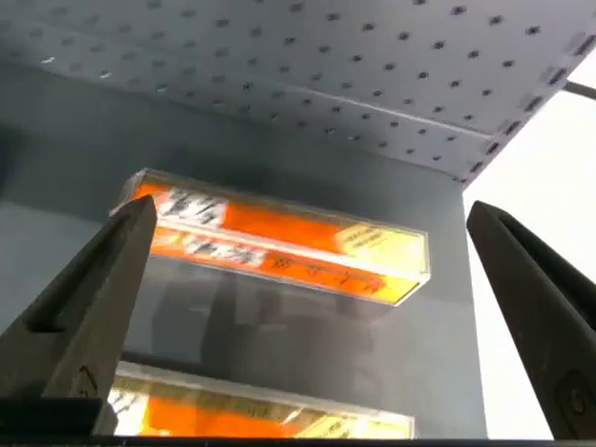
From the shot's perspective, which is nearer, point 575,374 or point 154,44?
point 575,374

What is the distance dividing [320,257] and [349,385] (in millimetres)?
87

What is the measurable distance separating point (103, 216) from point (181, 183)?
7.7 centimetres

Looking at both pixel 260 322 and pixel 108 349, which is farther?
pixel 260 322

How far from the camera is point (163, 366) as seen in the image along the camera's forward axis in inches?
9.65

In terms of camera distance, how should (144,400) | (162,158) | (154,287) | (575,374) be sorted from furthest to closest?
(162,158)
(154,287)
(144,400)
(575,374)

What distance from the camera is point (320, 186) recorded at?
0.338 metres

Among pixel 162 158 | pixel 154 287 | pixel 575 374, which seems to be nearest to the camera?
pixel 575 374

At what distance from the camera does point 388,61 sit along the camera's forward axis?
0.297m

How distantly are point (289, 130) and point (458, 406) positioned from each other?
0.823ft

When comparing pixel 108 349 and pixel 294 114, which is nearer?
pixel 108 349

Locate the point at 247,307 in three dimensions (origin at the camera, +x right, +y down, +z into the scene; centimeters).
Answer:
(-3.4, 5.7, 27.4)

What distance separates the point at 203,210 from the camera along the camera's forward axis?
0.246 meters

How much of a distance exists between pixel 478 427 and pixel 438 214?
0.164 meters

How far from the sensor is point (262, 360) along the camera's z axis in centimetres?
25.9

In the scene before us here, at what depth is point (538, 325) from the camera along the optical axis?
0.300 feet

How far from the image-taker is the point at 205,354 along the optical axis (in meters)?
0.253

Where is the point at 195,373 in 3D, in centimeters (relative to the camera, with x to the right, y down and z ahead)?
(-6.3, 9.2, 24.7)

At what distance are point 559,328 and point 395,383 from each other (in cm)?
20.7

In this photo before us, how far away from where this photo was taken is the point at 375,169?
1.186ft

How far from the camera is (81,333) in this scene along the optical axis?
0.245ft

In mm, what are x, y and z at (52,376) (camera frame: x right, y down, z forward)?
(-40, 25, 64)

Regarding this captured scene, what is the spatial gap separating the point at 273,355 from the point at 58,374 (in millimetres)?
207
